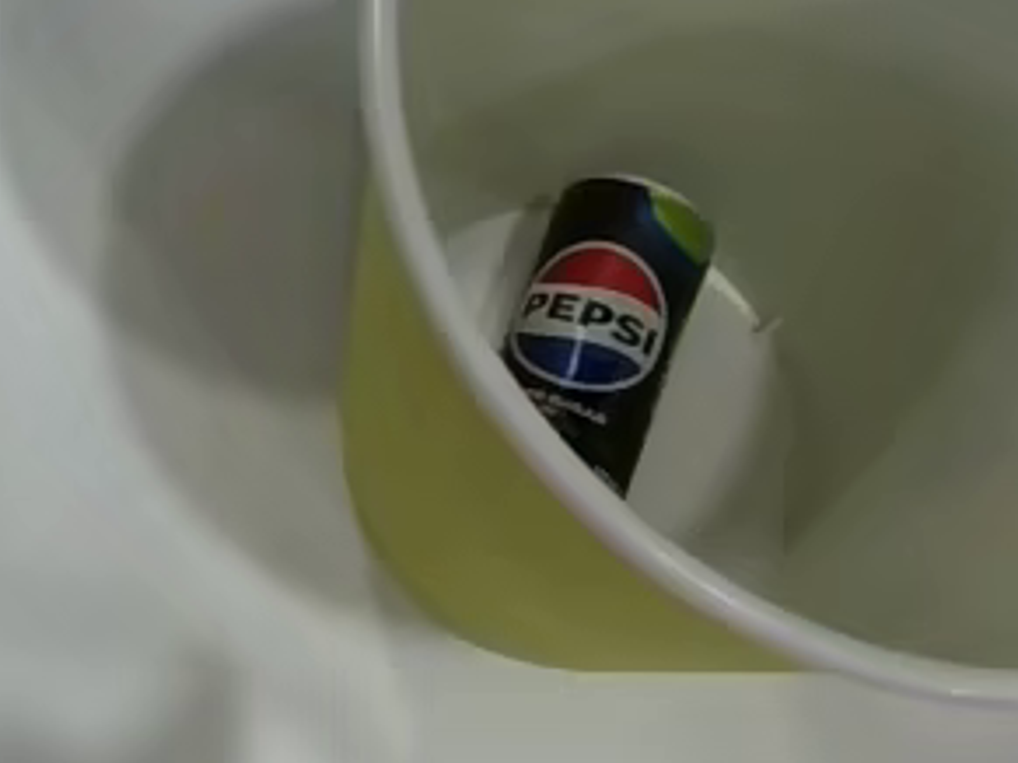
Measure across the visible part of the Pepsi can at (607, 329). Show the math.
Actual size ~ 5.0 cm
Opposite edges: (514, 296), (672, 353)
Size in the image = sqrt((672 - 514)**2 + (353 - 296)**2) = 168 px
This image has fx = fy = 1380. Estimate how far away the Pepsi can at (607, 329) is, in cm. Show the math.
Distance = focal length * actual size / size in the image = 1380 * 5.0 / 168 = 41.1 cm
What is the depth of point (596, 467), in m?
0.392
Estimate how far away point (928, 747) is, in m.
0.445
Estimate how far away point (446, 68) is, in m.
0.327
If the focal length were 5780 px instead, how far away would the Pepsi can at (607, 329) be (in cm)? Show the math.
Distance = focal length * actual size / size in the image = 5780 * 5.0 / 168 = 172.0 cm
